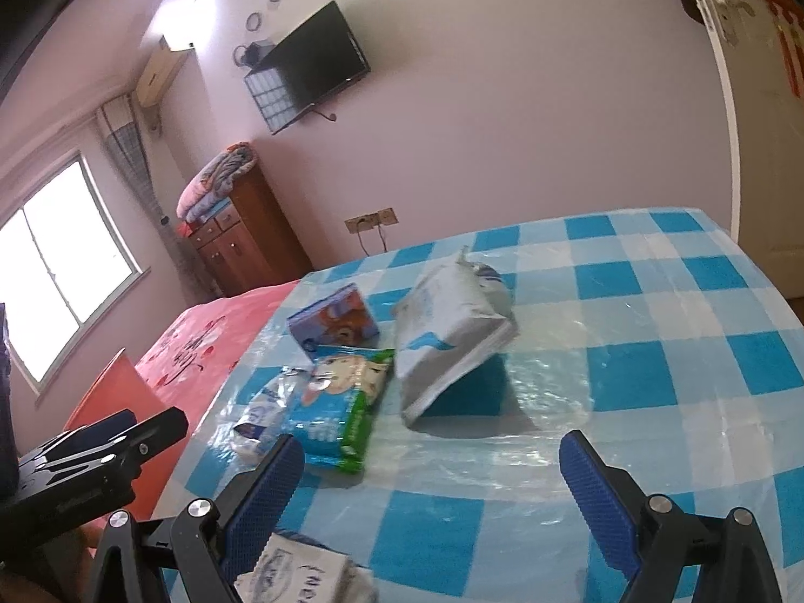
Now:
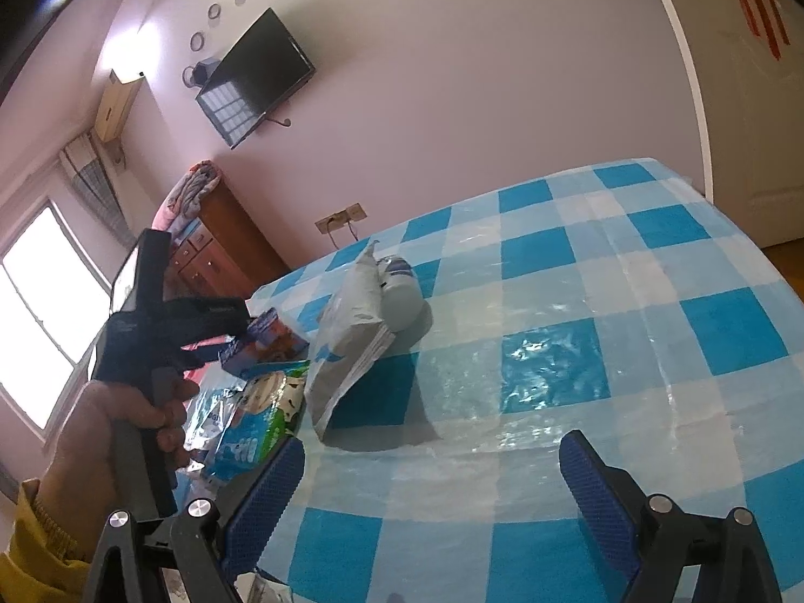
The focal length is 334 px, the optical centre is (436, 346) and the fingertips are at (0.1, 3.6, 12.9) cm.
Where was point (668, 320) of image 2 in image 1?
[717, 349]
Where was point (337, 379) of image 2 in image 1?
[442, 367]
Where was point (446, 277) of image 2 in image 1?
[525, 290]
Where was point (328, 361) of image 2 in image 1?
[436, 349]
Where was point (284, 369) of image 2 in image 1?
[363, 354]
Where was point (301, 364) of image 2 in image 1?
[378, 352]
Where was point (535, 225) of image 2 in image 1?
[603, 256]
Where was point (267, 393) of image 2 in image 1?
[346, 374]
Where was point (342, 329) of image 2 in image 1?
[456, 321]
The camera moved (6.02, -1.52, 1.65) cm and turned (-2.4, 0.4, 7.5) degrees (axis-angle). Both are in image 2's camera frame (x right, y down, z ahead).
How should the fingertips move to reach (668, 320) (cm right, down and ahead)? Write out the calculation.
Same point in image 1: (717, 349)
Lens distortion: too large to triangulate
Depth by eye ~ 15.2 cm
Right of the camera ~ 12.9 cm
Down from the camera ~ -1.4 cm
From the fingertips = (right, down, depth) - fingertips = (12.9, -1.4, 15.2) - (0.1, 3.6, 12.9) = (12.8, -5.0, 2.3) cm
Would closing now pinch that exact spot? no
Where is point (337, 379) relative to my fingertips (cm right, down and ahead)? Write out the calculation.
Same point in image 1: (442, 367)
Lens distortion: small
With the camera's turn undone = (442, 367) rotated by (2.4, -0.4, -7.5) degrees = (441, 352)
Disparity in x = 441 - 337 = 104 px
Pixels from centre = 441 - 436 = 5 px
Depth = (focal length * move right - pixels from centre * move ahead) / disparity = (334 * 6.02 - 5 * 1.65) / 104 = (2010.68 - 8.25) / 104 = 2002.43 / 104 = 19.3 cm
Right of the camera ~ -5.8 cm
Down from the camera ~ 2.0 cm
From the fingertips = (right, down, depth) - fingertips = (-5.8, 2.0, 19.3) - (0.1, 3.6, 12.9) = (-5.9, -1.6, 6.4) cm
Would closing now pinch that exact spot? no
